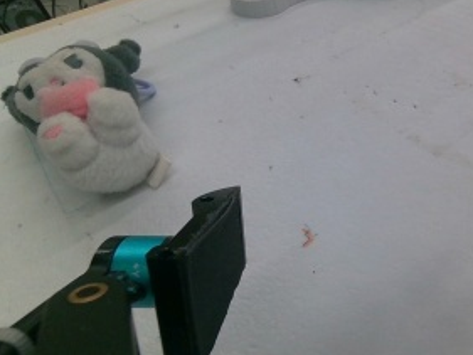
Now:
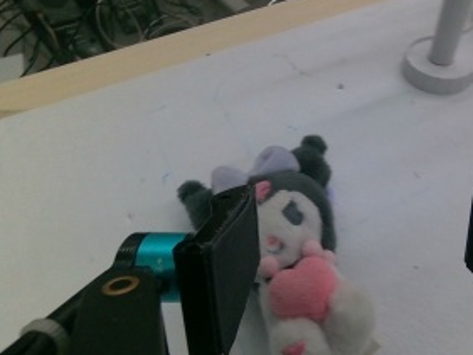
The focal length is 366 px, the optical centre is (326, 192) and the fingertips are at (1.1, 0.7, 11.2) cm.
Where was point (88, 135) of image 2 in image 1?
out of view
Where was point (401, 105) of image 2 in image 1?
[226, 28]
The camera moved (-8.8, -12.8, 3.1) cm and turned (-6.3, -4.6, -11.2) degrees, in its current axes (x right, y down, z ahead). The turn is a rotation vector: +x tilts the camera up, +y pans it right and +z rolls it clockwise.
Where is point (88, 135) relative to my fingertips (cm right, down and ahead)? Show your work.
Match in image 1: out of view, so can't triangulate
Depth by eye ≈ 26.6 cm
Right of the camera ≈ -17.5 cm
Down from the camera ≈ -4.2 cm
Offset = (right, down, depth) - fingertips = (-17.5, -4.2, 26.6) - (1.1, 0.7, 11.2) = (-18.6, -4.9, 15.4) cm
Would the fingertips close on that exact spot? no
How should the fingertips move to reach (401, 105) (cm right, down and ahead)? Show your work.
Match in image 1: (226, 28)
Lens distortion: small
With the camera's turn undone = (226, 28) rotated by (6.3, 4.6, 11.2) degrees = (291, -34)
Disparity in y = -34 - 105 = -139 px
Pixels from centre = -34 - 192 = -226 px
Depth = (focal length * move down - pixels from centre * move ahead) / disparity = (366 * (-12.8) - (-226) * 3.1) / (-139) = (-4684.8 - (-700.6)) / (-139) = -3984.2 / (-139) = 28.7 cm
Right of the camera = (x - centre x) * depth / focal length = (401 - 326) * 28.7 / 366 = 5.9 cm
Down from the camera = (y - centre y) * depth / focal length = (105 - 192) * 28.7 / 366 = -6.8 cm
Offset = (right, down, depth) - fingertips = (5.9, -6.8, 28.7) - (1.1, 0.7, 11.2) = (4.8, -7.5, 17.5) cm
Would the fingertips close on that exact spot? no
